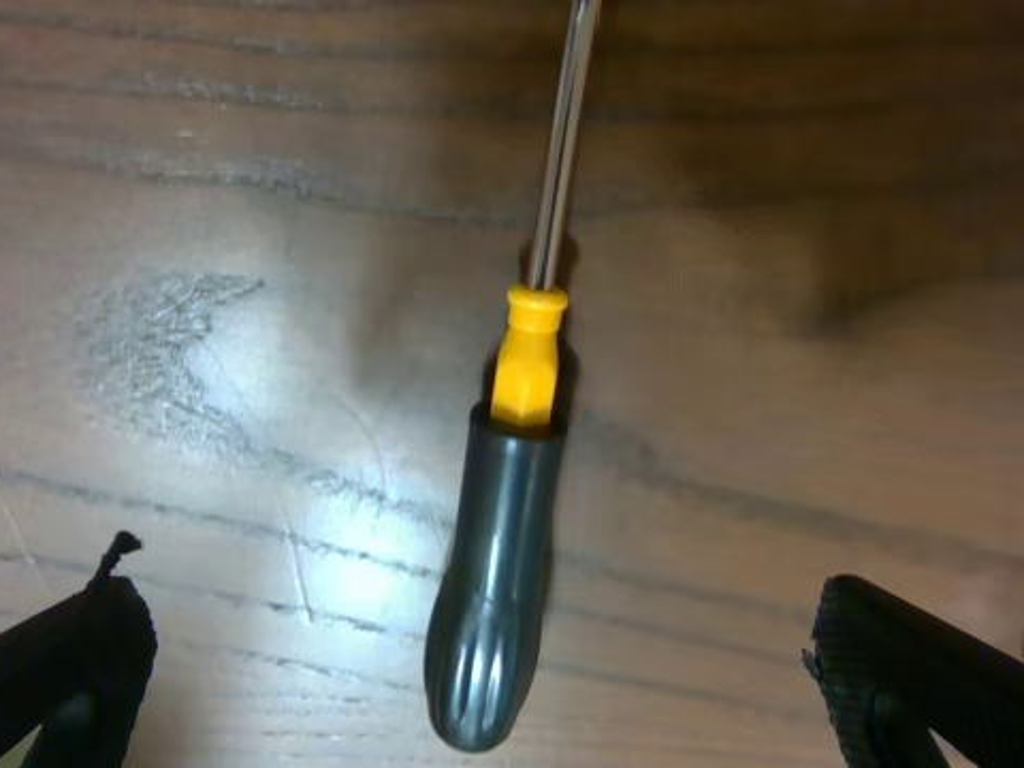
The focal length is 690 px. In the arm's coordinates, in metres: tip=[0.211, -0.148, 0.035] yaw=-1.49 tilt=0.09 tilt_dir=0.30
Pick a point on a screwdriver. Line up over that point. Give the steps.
Screwdriver: pixel (489, 604)
Going straight down, the gripper lands at: (479, 507)
Offset right in the picture ≈ 0.002 m
Offset up in the picture ≈ -0.021 m
Picture right, in the arm's axes = (cos(yaw), sin(yaw)) = (cos(-1.49), sin(-1.49)) = (0.081, -0.997)
Picture up, in the arm's axes = (-sin(yaw), cos(yaw)) = (0.997, 0.081)
Move = offset right × picture right + offset up × picture up = 0.002 × (0.081, -0.997) + (-0.021) × (0.997, 0.081) = (-0.021, -0.004) m
New position = tip + move = (0.211, -0.148) + (-0.021, -0.004) = (0.190, -0.152) m
Length of the move = √((-0.021)² + (-0.004)²) = 0.021 m
Lined up to begin with (within 0.02 m)? 0.021 ≥ 0.02, so no
